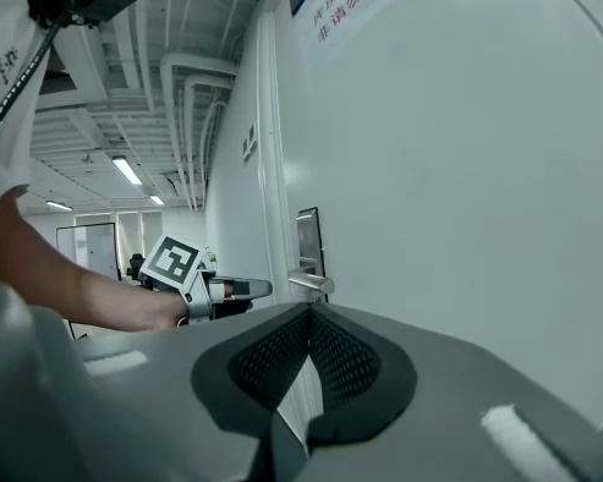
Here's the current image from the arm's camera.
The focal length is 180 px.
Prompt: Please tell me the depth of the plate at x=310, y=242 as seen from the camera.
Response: 371 mm

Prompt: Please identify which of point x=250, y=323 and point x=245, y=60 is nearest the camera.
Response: point x=250, y=323

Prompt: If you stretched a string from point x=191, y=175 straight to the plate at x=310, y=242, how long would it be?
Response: 3081 mm

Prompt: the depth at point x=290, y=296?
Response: 482 mm

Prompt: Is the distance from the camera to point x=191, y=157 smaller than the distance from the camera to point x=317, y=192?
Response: no

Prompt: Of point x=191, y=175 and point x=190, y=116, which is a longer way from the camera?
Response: point x=191, y=175

